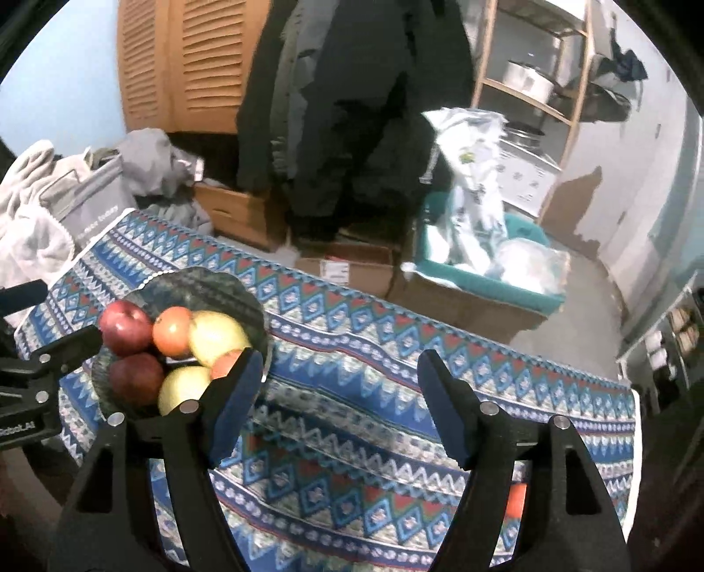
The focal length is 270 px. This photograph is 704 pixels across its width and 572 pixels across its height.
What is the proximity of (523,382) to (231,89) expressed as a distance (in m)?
0.89

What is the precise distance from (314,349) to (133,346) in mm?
221

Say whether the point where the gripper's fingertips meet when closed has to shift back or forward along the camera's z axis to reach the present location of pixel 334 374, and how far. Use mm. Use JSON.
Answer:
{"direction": "forward", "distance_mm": 144}

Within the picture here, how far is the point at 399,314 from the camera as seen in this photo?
1.116 feet

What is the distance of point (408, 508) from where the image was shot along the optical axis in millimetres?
201

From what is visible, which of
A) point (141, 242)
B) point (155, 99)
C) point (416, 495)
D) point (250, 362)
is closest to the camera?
point (250, 362)

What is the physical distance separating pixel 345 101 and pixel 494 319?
0.53 metres

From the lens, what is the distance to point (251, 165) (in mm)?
587

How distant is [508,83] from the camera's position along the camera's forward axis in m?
0.48

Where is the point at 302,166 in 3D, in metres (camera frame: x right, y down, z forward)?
(-0.077, -0.240, 0.514)

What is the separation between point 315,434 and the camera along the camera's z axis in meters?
0.23

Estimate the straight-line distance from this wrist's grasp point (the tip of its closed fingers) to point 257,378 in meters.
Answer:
0.04

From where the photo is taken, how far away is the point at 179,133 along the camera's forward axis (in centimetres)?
74.7

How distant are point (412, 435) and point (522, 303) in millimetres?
383

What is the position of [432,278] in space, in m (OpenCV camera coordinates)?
(0.172, -0.012, 0.487)

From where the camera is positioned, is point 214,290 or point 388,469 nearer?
point 388,469

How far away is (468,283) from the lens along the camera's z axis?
469 mm

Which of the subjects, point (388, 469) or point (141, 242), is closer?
point (388, 469)

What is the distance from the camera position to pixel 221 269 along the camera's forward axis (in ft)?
1.24

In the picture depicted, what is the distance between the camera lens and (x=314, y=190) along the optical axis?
21.32 inches

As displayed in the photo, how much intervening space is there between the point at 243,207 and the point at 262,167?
0.887ft

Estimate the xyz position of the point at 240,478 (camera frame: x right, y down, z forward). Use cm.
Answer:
(-9.8, 19.1, 20.4)

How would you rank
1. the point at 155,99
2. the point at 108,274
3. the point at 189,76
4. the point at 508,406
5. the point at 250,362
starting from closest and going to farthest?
the point at 250,362, the point at 508,406, the point at 108,274, the point at 189,76, the point at 155,99

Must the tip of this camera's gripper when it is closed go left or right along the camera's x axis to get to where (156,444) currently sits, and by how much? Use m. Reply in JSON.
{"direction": "left", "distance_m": 0.057}

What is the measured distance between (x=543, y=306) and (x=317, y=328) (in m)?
0.47

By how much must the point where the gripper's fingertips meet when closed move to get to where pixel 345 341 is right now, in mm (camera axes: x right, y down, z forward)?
(5, 27, 168)
